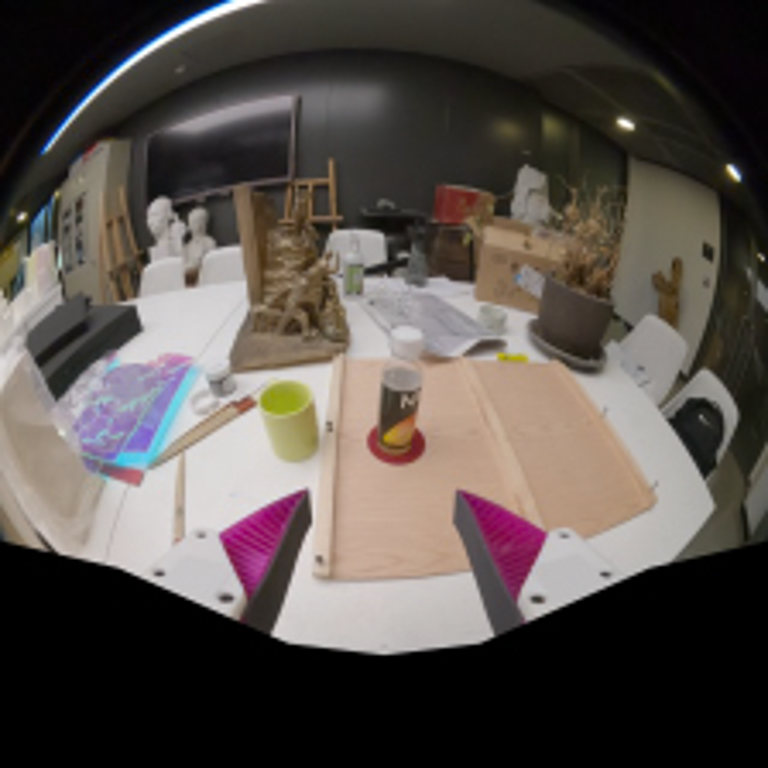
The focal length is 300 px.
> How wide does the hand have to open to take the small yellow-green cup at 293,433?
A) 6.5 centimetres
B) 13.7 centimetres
A
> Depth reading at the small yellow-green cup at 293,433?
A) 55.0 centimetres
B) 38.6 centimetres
B
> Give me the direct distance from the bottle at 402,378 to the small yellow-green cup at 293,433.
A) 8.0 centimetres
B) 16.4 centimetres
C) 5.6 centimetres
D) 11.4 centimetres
B
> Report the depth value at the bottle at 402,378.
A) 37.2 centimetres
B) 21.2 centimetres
A
